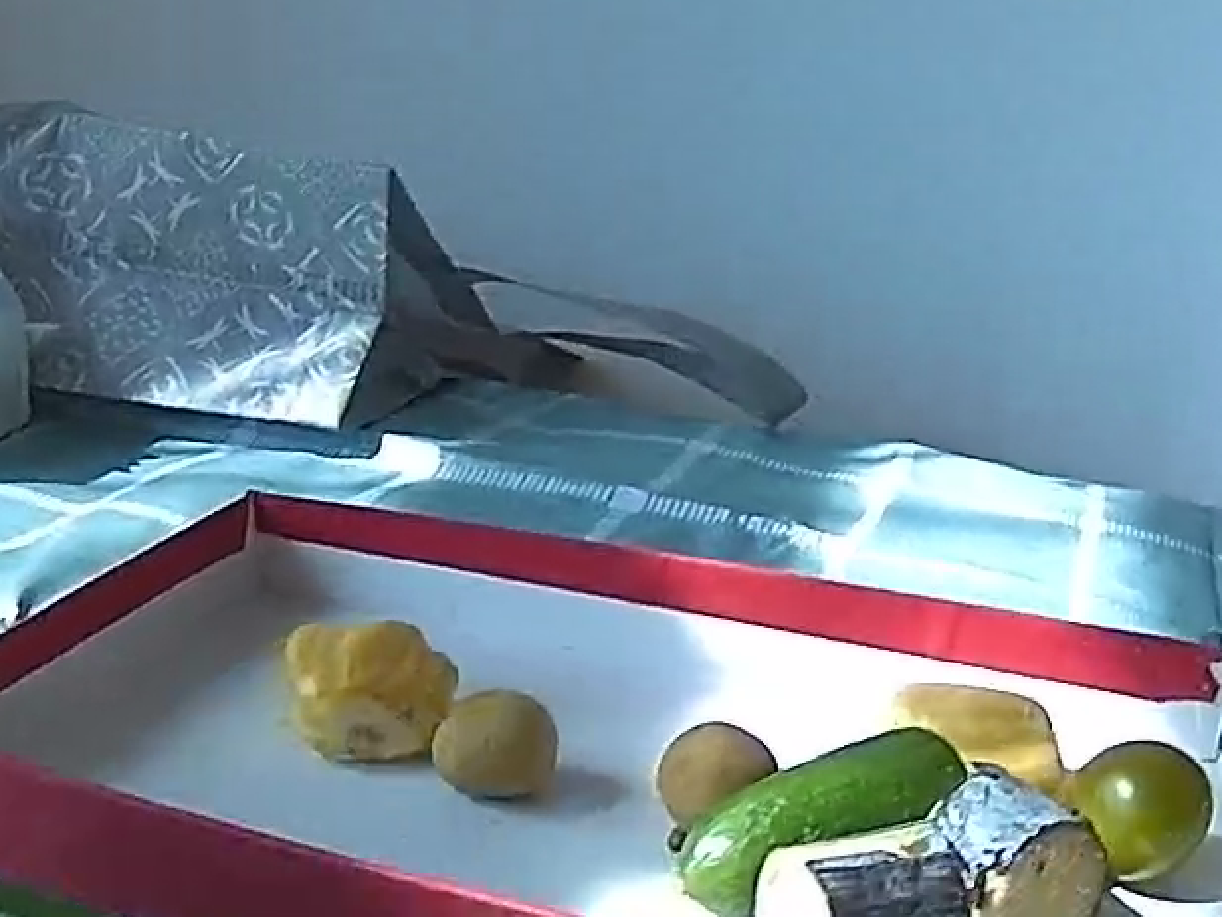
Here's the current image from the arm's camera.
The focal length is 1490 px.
If this image were projected onto a thin translucent screen, which side of the whole green cucumber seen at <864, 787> would the yellow pepper-shaped fruit seen at <369, 688> seem to be on, right or left, to someone standing beside the projector? Left.
If something is placed just right of the yellow pepper-shaped fruit seen at <369, 688> in the picture, is it on the side of the yellow pepper-shaped fruit seen at <369, 688> that faces the whole green cucumber? Yes.
